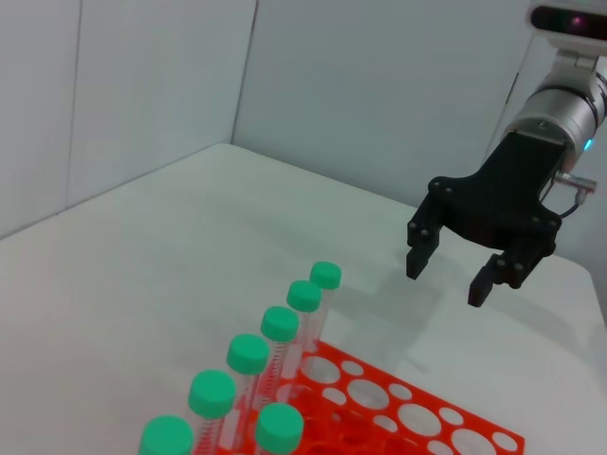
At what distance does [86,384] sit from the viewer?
1.319ft

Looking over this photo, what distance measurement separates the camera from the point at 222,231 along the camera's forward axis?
2.166 ft

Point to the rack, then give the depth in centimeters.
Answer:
(493, 440), 37.6 centimeters

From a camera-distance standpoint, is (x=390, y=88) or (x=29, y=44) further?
(x=390, y=88)

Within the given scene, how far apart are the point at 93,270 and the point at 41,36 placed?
8.10 inches

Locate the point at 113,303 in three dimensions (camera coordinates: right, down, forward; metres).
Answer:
(-0.155, 0.062, 0.491)

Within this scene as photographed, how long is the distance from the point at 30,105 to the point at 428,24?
521 mm

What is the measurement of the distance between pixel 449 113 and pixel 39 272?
0.573m

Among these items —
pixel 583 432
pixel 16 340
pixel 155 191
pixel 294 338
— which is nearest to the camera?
pixel 294 338

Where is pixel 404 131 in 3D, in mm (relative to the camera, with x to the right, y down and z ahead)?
(157, -145, 846)

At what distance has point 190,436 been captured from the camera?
0.760 feet

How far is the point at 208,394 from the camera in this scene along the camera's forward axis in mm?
256

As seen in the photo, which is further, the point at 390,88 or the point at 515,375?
the point at 390,88

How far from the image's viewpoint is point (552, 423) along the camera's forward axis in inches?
19.40

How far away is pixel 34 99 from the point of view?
511 millimetres

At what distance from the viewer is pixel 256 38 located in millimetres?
869

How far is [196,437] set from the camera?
0.264m

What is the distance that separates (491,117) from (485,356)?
14.91 inches
